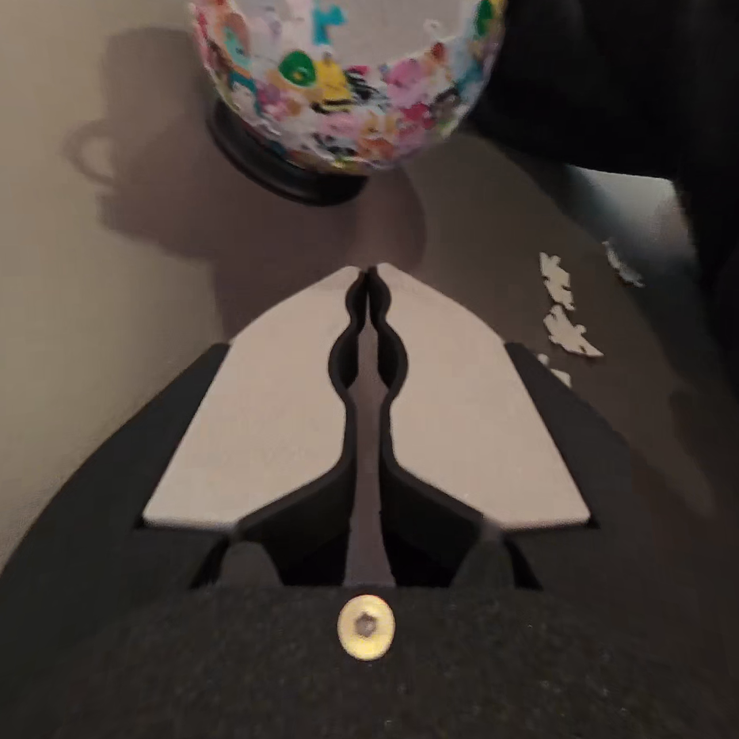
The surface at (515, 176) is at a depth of 341mm.
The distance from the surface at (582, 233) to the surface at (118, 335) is 336mm.
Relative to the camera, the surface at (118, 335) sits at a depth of 157mm.
